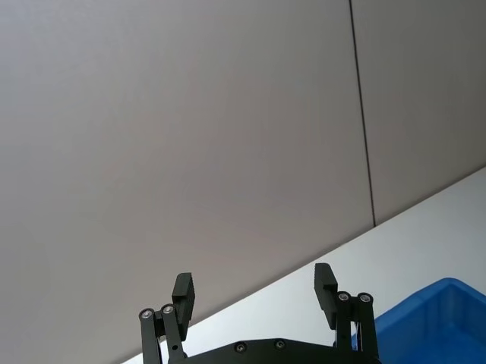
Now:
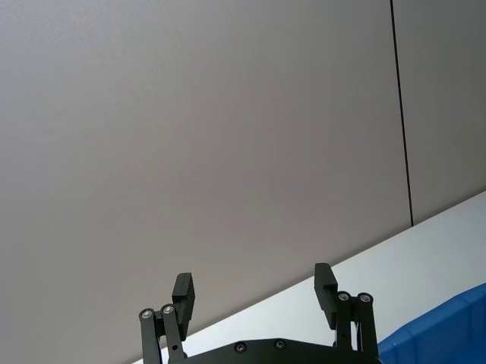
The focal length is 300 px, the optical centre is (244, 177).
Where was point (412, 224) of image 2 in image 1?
[375, 224]
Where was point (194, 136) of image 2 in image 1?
[157, 139]
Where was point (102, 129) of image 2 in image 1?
[56, 131]
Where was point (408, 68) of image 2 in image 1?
[369, 74]
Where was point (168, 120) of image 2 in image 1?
[129, 123]
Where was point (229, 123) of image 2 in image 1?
[194, 126]
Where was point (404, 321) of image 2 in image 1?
hidden
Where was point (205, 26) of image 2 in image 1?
[168, 26]
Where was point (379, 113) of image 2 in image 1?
[342, 117]
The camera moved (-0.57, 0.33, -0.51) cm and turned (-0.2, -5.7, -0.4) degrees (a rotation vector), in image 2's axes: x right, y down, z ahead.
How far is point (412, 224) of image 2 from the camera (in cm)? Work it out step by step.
In image 1: (375, 224)
Lens distortion: small
Corrected for the turn = (375, 224) rotated by (0.2, 5.7, 0.4) degrees = (412, 226)
Disparity in y = 226 − 224 = 2 px, too small to triangulate
Depth by eye ≈ 55.5 cm
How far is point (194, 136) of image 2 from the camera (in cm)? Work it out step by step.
In image 1: (157, 139)
Lens distortion: small
Corrected for the turn = (157, 139) rotated by (0.2, 5.7, 0.4) degrees = (189, 138)
Disparity in x = 189 − 194 = -5 px, too small to triangulate
Depth by eye ≈ 38.5 cm
